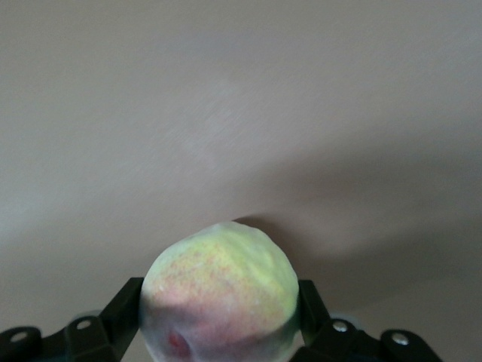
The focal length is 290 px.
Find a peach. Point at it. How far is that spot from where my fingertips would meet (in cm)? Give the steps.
Where the fingertips would meet: pixel (223, 288), depth: about 16.4 cm
Peach: pixel (220, 292), depth: about 12.2 cm
Ahead = object depth - fingertip depth = 12.2 - 16.4 = -4.2 cm
Right of the fingertips: about 0.1 cm
Down from the fingertips: about -1.4 cm
Distance = sqrt(ahead^2 + right^2 + down^2) = sqrt((-4.2)^2 + 0.1^2 + (-1.4)^2) = 4.4 cm
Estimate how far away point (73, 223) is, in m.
0.204
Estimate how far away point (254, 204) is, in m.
0.178
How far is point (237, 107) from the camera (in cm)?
17.4
